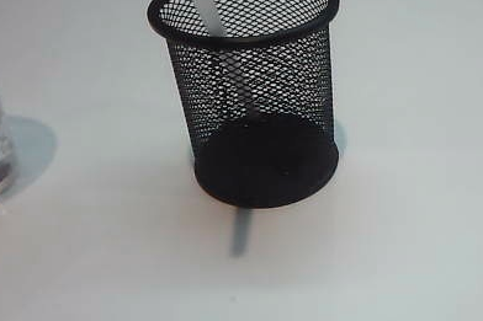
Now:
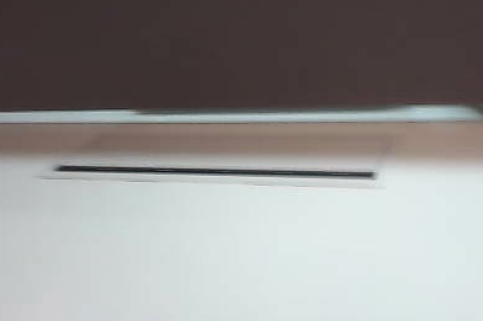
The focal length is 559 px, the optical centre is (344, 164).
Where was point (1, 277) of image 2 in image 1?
out of view
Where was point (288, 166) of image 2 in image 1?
out of view
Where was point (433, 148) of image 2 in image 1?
out of view
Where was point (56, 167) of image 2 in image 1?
out of view
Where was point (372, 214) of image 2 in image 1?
out of view
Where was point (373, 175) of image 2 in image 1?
out of view
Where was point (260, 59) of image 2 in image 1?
out of view
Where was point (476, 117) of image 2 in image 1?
out of view
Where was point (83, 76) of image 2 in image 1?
out of view
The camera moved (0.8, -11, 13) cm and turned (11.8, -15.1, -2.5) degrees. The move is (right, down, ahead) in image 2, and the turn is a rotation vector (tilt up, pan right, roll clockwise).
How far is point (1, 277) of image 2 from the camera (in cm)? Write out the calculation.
Same point in image 1: out of view, so can't triangulate
Estimated depth ≈ 45.2 cm
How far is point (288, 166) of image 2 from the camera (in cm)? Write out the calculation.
Same point in image 1: out of view, so can't triangulate
Estimated depth ≈ 57.5 cm
